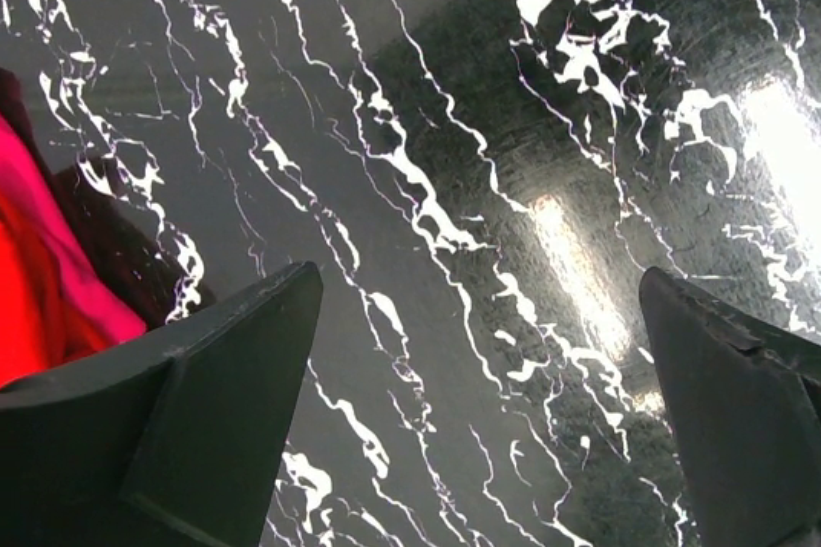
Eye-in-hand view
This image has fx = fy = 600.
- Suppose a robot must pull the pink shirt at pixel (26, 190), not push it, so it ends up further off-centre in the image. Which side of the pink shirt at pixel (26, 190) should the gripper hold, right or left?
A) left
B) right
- A
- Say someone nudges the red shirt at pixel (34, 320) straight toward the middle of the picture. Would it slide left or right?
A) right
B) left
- A
